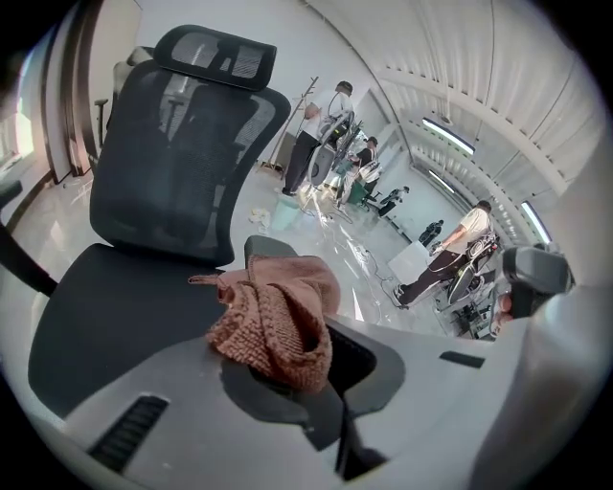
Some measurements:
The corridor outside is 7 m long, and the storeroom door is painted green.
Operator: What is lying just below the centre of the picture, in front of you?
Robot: It is a crumpled brown cloth with a textured weave.
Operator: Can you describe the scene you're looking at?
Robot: I'm looking through a wide, rounded view at a bright white room with a shiny floor and strip lights on the ceiling. A black mesh office chair is close to me on the left, with a brown cloth near the middle. Several people are further back among equipment.
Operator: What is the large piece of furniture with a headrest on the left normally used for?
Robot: It is normally used for sitting on, such as at a desk.
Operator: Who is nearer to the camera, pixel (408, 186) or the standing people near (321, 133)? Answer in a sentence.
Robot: Of the two, pixel (408, 186) and the standing people near (321, 133), the one nearest the camera is the standing people near (321, 133).
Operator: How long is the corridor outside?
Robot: The corridor outside is 7 m long.
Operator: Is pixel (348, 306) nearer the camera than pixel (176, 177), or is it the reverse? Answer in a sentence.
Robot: When pixel (348, 306) and pixel (176, 177) are compared by distance to the camera, the closer is pixel (176, 177).
